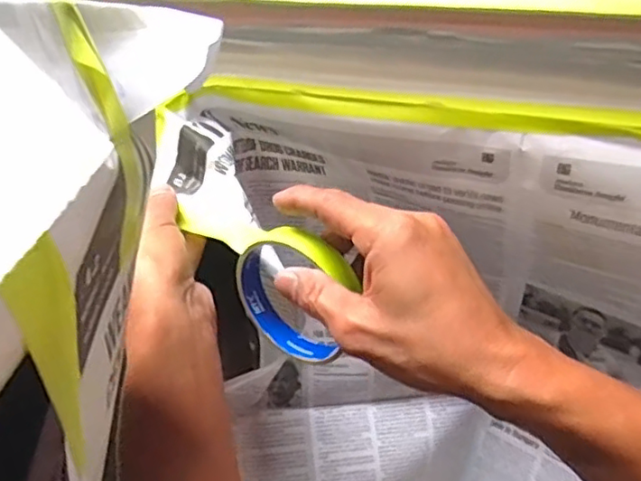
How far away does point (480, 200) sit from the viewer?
1.288 ft

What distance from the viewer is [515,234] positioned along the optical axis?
1.339 feet

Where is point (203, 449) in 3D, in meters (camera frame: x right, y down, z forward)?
(-0.056, 0.100, 0.290)

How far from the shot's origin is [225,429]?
0.308m

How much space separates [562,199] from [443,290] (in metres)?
0.130

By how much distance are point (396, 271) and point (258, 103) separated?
18.6 cm

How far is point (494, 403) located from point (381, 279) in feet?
0.248

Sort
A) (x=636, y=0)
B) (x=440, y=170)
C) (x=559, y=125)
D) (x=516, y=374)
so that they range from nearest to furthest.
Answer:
(x=516, y=374), (x=636, y=0), (x=559, y=125), (x=440, y=170)

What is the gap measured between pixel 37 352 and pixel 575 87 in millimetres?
334

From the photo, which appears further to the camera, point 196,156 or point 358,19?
point 196,156

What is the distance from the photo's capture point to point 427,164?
388 millimetres

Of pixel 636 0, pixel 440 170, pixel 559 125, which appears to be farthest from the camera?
pixel 440 170

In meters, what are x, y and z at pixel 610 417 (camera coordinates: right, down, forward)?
(0.127, 0.077, 0.265)

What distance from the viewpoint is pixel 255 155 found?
1.528 ft

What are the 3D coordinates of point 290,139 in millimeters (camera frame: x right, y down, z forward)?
(-21, -71, 432)

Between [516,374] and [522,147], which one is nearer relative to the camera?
[516,374]

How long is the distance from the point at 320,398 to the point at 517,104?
29.5cm

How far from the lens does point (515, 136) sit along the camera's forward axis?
0.355 metres

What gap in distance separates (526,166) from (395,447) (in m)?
0.277

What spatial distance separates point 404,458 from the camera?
51.7cm

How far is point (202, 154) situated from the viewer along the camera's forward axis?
407 mm

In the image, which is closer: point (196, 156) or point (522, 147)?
point (522, 147)

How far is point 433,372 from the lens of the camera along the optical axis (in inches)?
11.00
